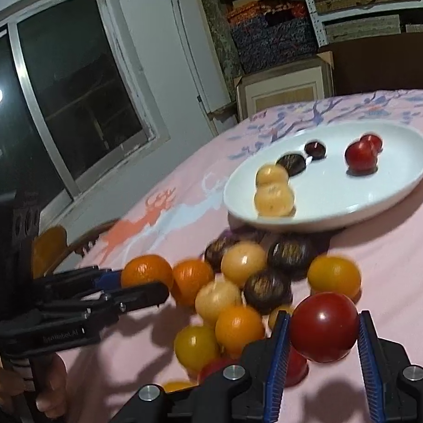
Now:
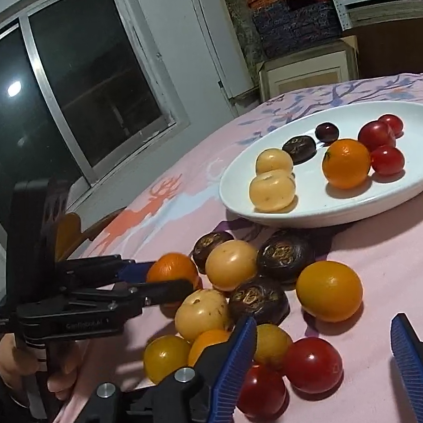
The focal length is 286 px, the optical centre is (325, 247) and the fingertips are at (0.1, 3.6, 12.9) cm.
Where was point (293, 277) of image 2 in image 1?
[302, 270]
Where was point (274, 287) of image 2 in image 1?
[281, 281]
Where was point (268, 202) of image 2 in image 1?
[272, 210]
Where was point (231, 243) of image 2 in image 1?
[242, 245]
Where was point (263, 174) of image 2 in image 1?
[264, 186]
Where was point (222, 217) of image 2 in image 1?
[225, 225]
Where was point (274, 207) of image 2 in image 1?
[277, 214]
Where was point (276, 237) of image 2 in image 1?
[283, 238]
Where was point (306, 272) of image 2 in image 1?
[314, 265]
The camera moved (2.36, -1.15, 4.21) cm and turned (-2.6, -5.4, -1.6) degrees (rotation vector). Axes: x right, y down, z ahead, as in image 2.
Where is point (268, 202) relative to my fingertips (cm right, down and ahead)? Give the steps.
Same point in image 1: (272, 210)
Lens distortion: small
Without the rotation = (272, 210) rotated by (2.6, 5.4, 1.6) degrees = (300, 196)
Shift in x = 300 - 268 = 32 px
Pixels from centre = 300 - 325 = -25 px
Depth = (focal length × move right - pixels from centre × move ahead) / shift = (286 × 2.36 - (-25) × 4.21) / 32 = (674.96 - (-105.25)) / 32 = 780.21 / 32 = 24.4 cm
Right of the camera ≈ -5.0 cm
Down from the camera ≈ -4.0 cm
From the fingertips = (right, down, depth) - fingertips = (-5.0, -4.0, 24.4) - (0.1, 3.6, 12.9) = (-5.1, -7.6, 11.5) cm
Between the fingers? no
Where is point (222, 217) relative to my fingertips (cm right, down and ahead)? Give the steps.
Same point in image 1: (225, 225)
Lens distortion: small
Without the rotation = (225, 225) rotated by (2.6, 5.4, 1.6) degrees = (255, 210)
Shift in x = 255 - 222 = 33 px
Pixels from centre = 255 - 325 = -70 px
Depth = (focal length × move right - pixels from centre × move ahead) / shift = (286 × 2.36 - (-70) × 4.21) / 33 = (674.96 - (-294.7)) / 33 = 969.66 / 33 = 29.4 cm
Right of the camera ≈ -11.2 cm
Down from the camera ≈ -3.2 cm
From the fingertips = (right, down, depth) - fingertips = (-11.2, -3.2, 29.4) - (0.1, 3.6, 12.9) = (-11.3, -6.8, 16.5) cm
Between the fingers? no
